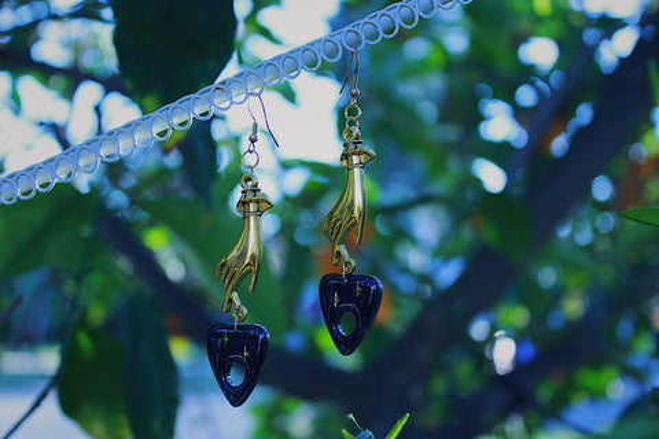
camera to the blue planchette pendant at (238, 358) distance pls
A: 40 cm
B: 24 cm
B
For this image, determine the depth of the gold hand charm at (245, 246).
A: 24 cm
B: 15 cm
A
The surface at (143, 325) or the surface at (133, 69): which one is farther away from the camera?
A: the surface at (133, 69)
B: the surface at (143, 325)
B
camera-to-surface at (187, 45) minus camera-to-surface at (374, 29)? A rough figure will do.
4 cm
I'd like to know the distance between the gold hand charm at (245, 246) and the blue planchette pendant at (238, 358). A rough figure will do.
3 cm
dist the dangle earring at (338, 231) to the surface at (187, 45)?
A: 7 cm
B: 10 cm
A
